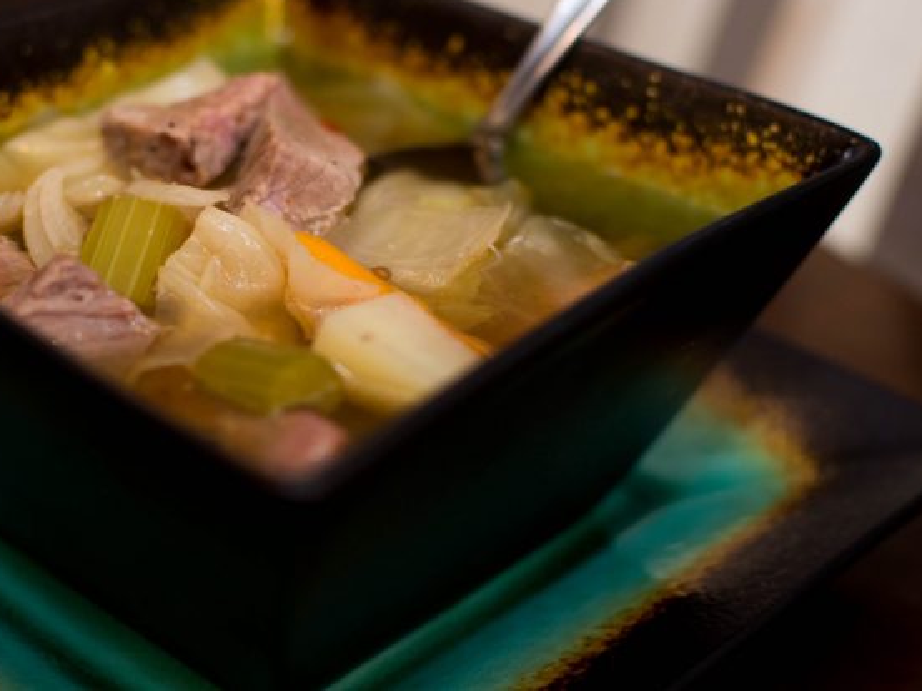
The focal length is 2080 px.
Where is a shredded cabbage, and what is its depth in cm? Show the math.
Pixel: (426, 228)
Endpoints: (332, 240), (525, 212)
Size in pixels = sqrt((525 - 332)^2 + (240 - 212)^2) = 195 px
True size: about 3.3 cm
Depth = focal length * true size / size in pixels = 2080 * 3.3 / 195 = 35.2 cm
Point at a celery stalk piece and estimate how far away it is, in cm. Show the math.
Pixel: (268, 377)
Endpoints: (193, 365), (340, 388)
Size in pixels = sqrt((340 - 193)^2 + (388 - 365)^2) = 149 px
True size: about 2.1 cm
Depth = focal length * true size / size in pixels = 2080 * 2.1 / 149 = 29.3 cm
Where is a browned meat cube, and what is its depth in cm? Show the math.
Pixel: (188, 130)
Endpoints: (110, 155), (280, 84)
Size in pixels = sqrt((280 - 110)^2 + (155 - 84)^2) = 184 px
True size: about 3.2 cm
Depth = focal length * true size / size in pixels = 2080 * 3.2 / 184 = 36.2 cm
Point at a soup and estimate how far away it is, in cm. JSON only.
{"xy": [248, 260], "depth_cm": 32.7}
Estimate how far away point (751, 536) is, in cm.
33.8
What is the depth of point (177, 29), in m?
0.400
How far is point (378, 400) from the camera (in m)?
0.297
